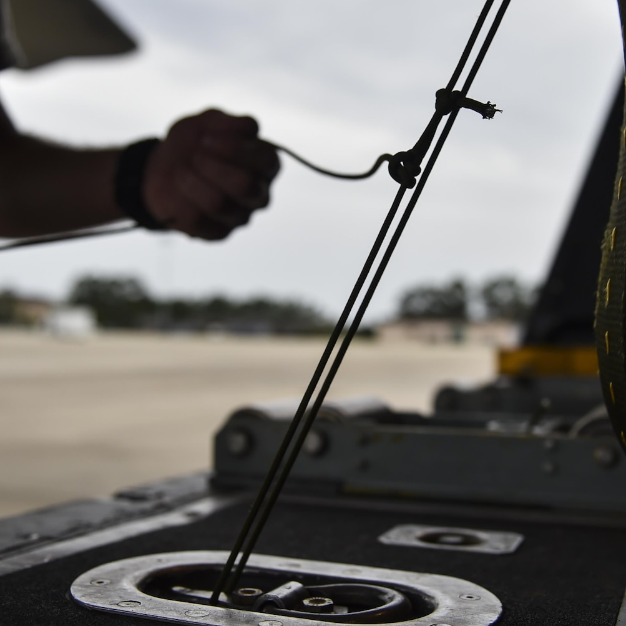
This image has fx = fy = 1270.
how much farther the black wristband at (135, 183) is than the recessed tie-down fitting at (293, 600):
19.6 cm.
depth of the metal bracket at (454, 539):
83.7 cm.
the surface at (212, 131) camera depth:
82.3 cm.
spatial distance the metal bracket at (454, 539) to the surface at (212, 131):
31.1 cm.
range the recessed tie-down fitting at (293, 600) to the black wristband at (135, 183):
33.6 cm.
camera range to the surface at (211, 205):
84.4 cm.
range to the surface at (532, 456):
91.7 cm.
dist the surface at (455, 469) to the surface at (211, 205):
27.1 cm.
